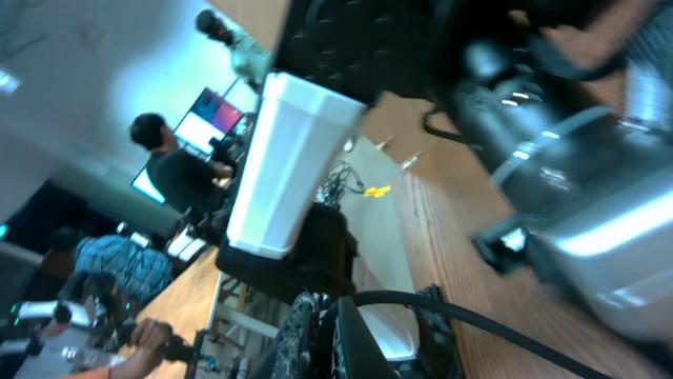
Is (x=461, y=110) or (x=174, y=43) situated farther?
(x=174, y=43)

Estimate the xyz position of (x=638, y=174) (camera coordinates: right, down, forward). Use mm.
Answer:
(65, -3, 73)

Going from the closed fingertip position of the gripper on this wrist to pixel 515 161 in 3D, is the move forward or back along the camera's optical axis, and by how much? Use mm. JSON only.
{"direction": "forward", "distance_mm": 53}

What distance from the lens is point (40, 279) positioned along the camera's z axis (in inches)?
116.81

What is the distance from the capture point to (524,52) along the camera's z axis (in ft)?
0.50

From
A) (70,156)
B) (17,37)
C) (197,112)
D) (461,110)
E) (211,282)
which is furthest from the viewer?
(70,156)

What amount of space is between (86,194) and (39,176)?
384 mm

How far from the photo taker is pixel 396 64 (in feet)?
0.52

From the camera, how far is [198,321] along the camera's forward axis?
1.47m

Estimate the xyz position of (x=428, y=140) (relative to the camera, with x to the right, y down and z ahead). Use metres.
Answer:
(0.261, -0.129, 0.939)

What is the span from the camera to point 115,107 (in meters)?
2.97

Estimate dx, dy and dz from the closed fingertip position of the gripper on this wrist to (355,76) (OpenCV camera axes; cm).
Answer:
(1.1, -8.9, 7.2)

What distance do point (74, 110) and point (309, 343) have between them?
366.3cm

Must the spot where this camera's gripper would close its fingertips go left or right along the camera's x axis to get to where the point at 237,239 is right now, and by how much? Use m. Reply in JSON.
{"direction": "left", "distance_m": 0.080}

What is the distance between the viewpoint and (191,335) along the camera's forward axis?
1437 millimetres

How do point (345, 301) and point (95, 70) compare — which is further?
point (95, 70)

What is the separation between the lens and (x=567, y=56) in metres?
0.15

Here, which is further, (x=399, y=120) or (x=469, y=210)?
(x=399, y=120)

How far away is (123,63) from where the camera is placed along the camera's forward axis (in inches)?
112.27

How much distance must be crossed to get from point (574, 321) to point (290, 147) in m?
0.51

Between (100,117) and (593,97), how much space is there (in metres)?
3.60

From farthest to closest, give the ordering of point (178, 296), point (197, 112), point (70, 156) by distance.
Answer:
point (70, 156) → point (197, 112) → point (178, 296)

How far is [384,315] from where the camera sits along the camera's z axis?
0.41 metres

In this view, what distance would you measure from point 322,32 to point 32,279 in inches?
154.64

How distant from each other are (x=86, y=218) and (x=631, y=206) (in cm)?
400.3

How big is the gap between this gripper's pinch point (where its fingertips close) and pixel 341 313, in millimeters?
15

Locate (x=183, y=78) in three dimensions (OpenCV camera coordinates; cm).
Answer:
(-132.5, -96.2, 299.5)
